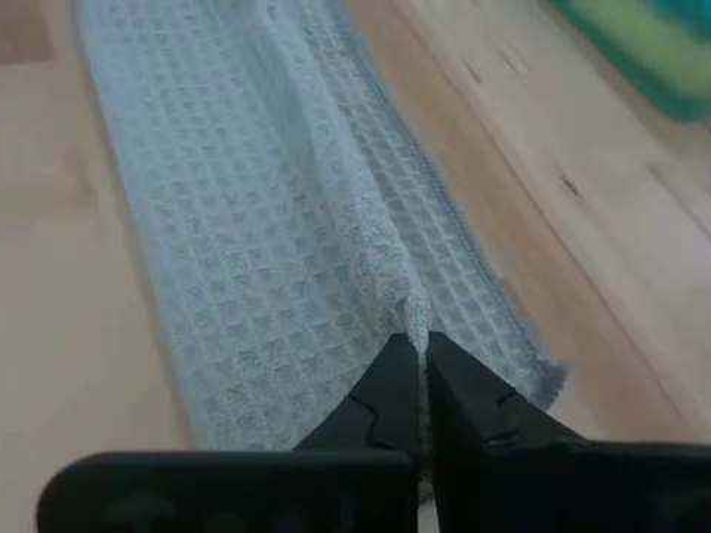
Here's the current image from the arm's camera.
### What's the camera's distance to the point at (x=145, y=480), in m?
0.036 m.

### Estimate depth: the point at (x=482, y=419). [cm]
6.6 cm.

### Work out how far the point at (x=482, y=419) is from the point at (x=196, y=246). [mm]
120 mm.

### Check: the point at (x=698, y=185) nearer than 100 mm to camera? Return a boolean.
False

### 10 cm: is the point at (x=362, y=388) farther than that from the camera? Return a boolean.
False

